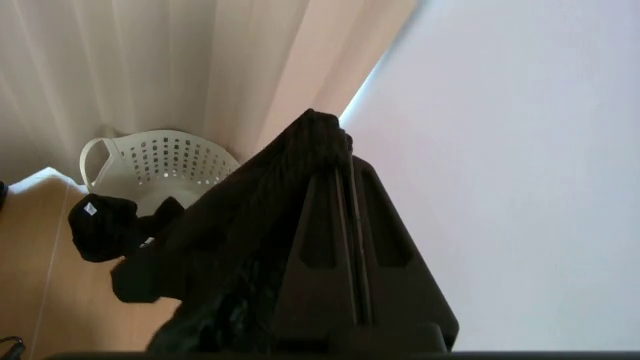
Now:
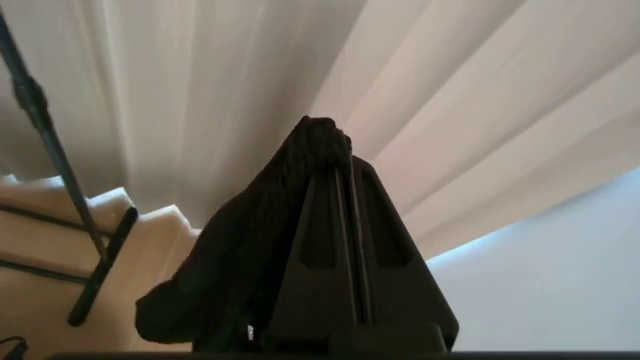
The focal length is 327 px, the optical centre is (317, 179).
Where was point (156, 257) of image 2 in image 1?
[43, 229]
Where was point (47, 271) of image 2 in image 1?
out of view
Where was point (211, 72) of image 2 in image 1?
out of view
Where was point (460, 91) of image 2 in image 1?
out of view
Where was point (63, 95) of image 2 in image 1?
out of view
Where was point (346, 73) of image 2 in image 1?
out of view
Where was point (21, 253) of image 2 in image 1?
out of view
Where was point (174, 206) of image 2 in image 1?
[48, 173]
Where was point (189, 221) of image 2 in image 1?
[72, 184]
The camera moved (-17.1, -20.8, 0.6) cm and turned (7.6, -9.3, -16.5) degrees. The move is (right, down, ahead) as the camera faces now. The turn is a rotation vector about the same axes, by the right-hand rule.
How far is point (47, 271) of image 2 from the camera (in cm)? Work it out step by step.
Match in image 1: out of view, so can't triangulate
Depth: about 102.9 cm
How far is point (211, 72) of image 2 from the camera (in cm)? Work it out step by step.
Match in image 1: out of view, so can't triangulate
Depth: about 66.3 cm
